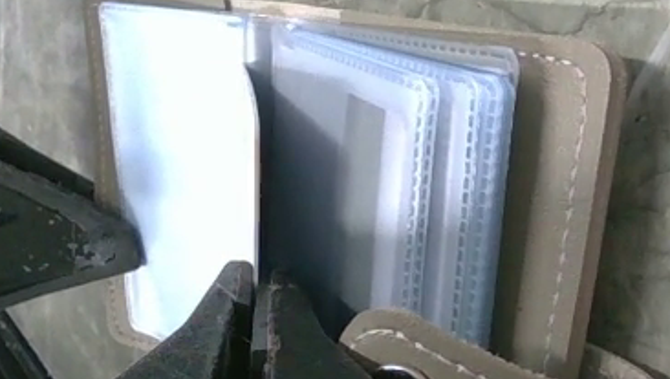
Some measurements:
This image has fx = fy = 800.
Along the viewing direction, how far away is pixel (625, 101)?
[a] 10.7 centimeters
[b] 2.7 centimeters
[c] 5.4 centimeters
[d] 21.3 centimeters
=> a
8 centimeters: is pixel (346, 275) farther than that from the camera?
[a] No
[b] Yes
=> b
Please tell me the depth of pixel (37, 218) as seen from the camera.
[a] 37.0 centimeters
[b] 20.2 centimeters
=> b
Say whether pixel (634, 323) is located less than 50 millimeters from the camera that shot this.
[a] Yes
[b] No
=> b
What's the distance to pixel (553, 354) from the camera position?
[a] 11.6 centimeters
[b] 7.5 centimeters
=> a
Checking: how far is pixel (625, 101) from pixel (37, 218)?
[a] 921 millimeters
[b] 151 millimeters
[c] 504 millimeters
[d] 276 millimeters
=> b
